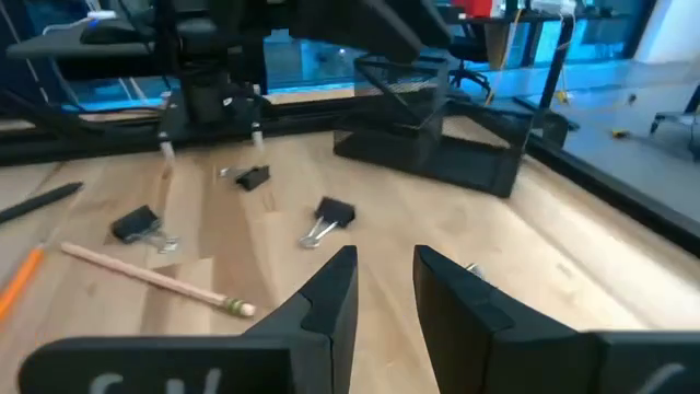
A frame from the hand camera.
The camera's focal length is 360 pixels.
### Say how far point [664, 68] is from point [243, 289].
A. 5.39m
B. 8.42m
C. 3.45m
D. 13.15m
A.

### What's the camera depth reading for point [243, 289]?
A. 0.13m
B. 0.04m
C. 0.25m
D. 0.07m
C.

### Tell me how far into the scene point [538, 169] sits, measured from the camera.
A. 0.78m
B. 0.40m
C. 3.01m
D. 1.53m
B.

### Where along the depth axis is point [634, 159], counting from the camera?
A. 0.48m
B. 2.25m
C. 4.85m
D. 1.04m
B.

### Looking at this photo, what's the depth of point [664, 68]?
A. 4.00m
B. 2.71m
A.

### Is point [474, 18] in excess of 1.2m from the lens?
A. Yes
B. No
A.

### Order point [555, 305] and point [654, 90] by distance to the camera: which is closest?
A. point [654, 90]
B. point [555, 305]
B.

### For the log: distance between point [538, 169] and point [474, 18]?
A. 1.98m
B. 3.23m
A.

